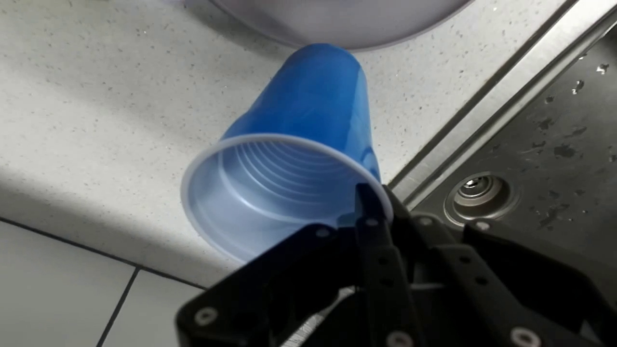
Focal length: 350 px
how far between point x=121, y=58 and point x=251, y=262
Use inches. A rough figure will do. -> Best guess: 10 inches.
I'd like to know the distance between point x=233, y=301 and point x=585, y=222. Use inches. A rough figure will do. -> It comes to 26 inches.
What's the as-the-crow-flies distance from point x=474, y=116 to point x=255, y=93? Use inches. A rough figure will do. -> That's roughly 8 inches.
